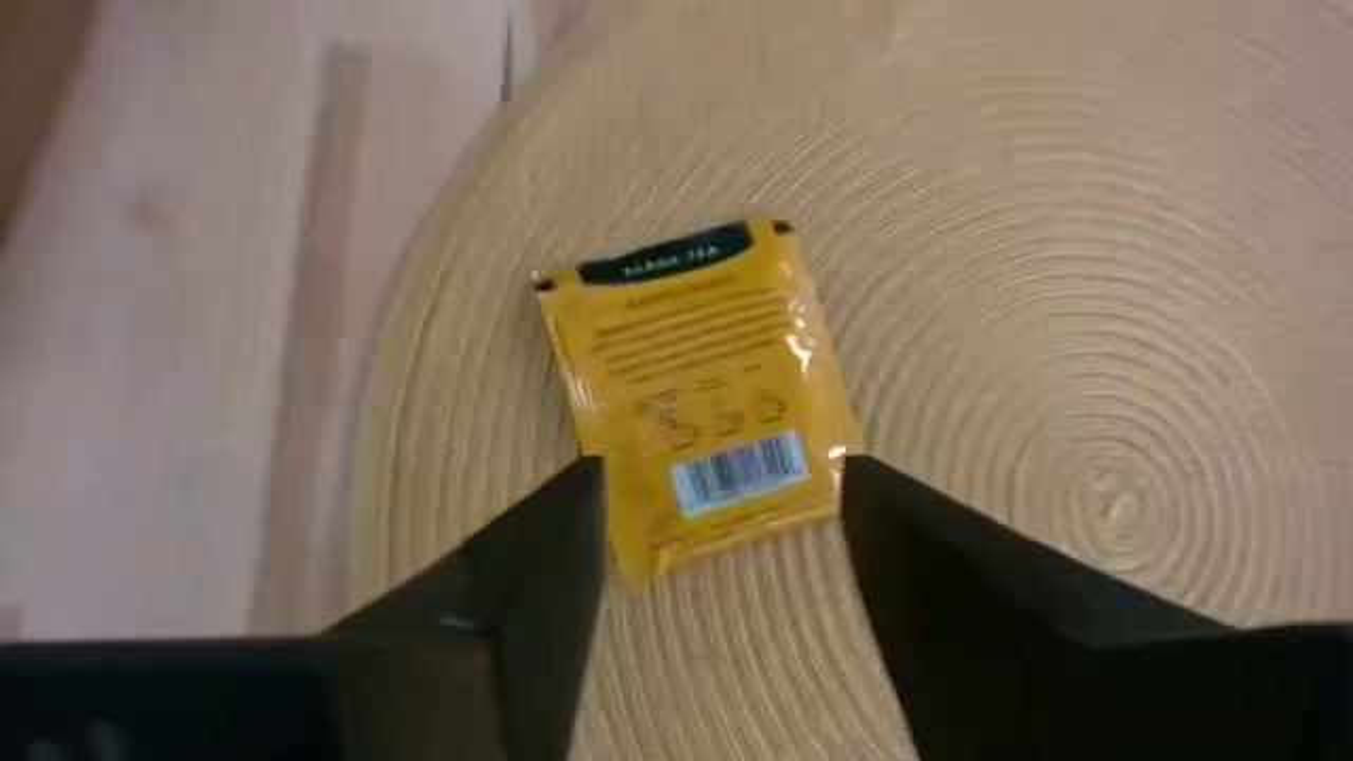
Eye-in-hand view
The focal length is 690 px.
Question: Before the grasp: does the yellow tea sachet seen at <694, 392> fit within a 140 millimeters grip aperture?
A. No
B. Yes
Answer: B

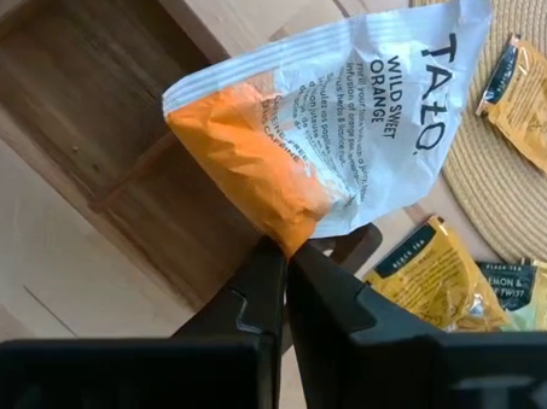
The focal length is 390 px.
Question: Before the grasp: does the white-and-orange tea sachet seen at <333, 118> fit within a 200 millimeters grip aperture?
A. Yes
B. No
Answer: A

